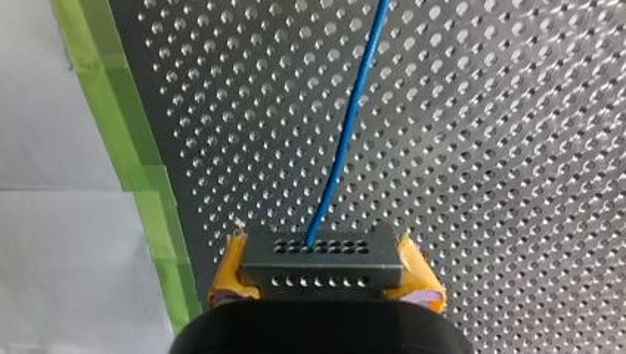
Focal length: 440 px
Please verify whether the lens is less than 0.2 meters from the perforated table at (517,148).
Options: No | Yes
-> No
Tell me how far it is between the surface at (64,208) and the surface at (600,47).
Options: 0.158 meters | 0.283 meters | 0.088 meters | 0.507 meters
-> 0.507 meters
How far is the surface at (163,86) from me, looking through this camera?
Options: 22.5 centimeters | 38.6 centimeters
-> 38.6 centimeters
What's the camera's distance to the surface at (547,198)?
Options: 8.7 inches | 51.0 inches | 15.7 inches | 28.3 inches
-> 15.7 inches
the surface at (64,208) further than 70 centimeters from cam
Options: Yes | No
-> No
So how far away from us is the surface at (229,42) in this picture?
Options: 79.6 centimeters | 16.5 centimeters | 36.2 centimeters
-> 36.2 centimeters
